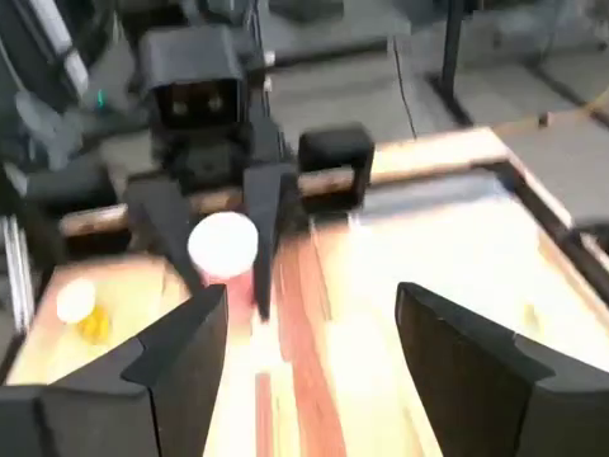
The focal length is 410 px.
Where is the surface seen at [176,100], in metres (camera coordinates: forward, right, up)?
(0.190, -0.060, 0.060)

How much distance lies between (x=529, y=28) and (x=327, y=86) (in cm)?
154.3

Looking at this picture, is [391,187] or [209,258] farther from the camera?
[391,187]

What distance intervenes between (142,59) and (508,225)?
529mm

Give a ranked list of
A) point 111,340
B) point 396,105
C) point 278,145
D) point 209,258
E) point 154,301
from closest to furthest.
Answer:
point 209,258, point 278,145, point 111,340, point 154,301, point 396,105

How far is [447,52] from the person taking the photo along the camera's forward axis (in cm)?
248.1

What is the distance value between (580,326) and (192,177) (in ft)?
1.485

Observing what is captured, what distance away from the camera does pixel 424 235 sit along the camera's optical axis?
1.911ft

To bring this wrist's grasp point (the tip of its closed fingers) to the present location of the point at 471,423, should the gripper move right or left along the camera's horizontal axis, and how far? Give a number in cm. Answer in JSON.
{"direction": "right", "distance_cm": 2.6}

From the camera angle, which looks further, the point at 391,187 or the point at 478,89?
the point at 478,89

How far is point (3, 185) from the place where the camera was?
1.654 feet

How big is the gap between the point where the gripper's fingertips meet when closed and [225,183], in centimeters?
12.1

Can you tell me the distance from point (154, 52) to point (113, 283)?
477 millimetres

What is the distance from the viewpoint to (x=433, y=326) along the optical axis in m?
0.086

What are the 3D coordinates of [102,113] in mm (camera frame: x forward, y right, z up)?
(852, -436, 248)

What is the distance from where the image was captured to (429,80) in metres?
2.770

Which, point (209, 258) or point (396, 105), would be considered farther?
point (396, 105)

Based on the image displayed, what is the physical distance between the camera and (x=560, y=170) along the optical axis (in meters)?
1.962

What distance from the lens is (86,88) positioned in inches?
36.98

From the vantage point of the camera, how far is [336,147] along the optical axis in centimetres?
22.5

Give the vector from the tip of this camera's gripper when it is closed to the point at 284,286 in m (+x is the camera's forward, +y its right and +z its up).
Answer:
(0.433, -0.030, -0.058)

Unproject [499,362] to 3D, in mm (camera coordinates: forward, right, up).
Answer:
(66, 30, -21)

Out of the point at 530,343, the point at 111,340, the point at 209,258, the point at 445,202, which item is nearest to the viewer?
the point at 530,343

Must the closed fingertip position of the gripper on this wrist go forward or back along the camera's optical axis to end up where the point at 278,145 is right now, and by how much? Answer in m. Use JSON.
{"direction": "forward", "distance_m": 0.117}

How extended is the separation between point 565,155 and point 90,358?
222.1 centimetres

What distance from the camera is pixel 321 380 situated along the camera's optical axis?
0.443 m

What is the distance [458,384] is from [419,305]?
1.9cm
